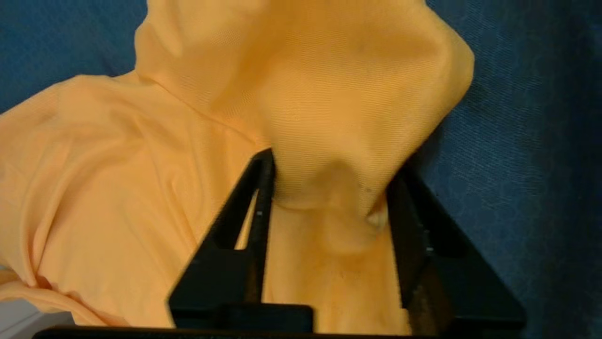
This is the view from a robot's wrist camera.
the spot at column 130, row 247 minus the spot at column 373, row 278 depth ... 8 cm
estimated depth of the spot at column 127, row 303 ... 24 cm
the spot at column 450, row 266 depth estimate ... 7 cm
